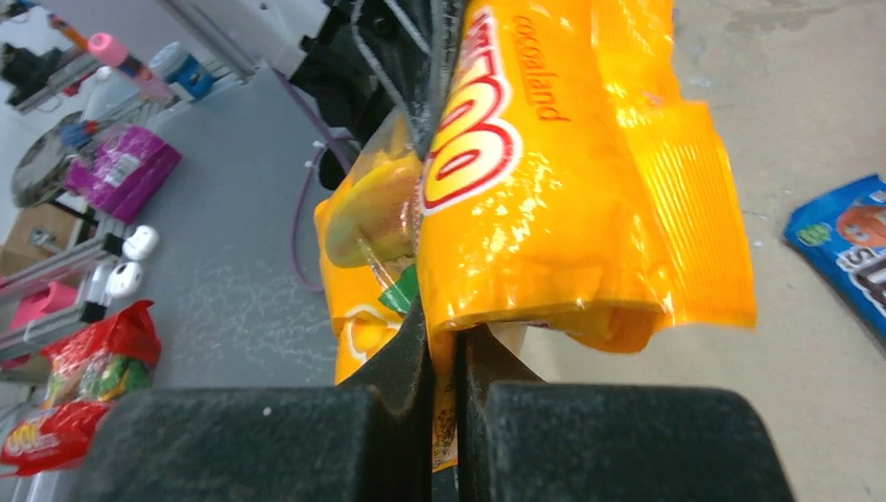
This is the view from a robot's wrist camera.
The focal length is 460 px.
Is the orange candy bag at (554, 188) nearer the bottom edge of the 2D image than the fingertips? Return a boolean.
False
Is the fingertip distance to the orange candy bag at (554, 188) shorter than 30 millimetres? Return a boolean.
False
